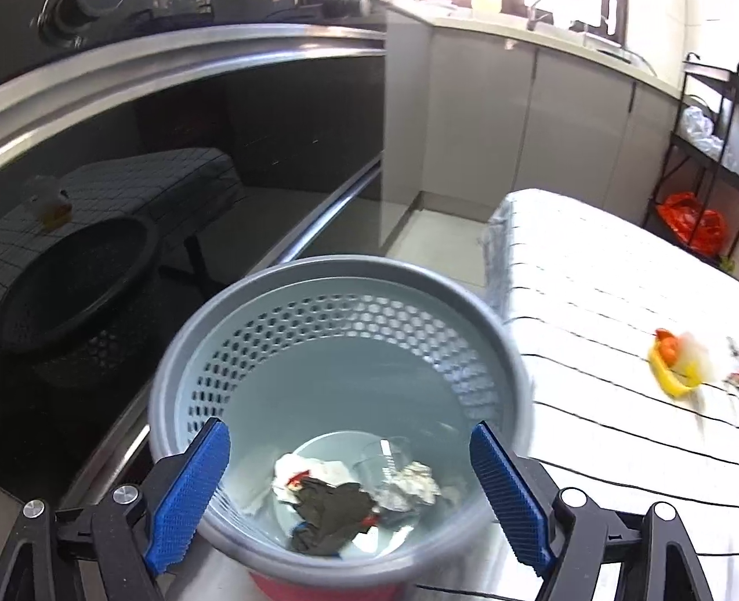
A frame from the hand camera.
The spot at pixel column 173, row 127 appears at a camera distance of 25.4 cm.
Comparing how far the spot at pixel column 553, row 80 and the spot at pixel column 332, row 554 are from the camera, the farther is the spot at pixel column 553, row 80.
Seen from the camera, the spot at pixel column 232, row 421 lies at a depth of 30.3 cm.
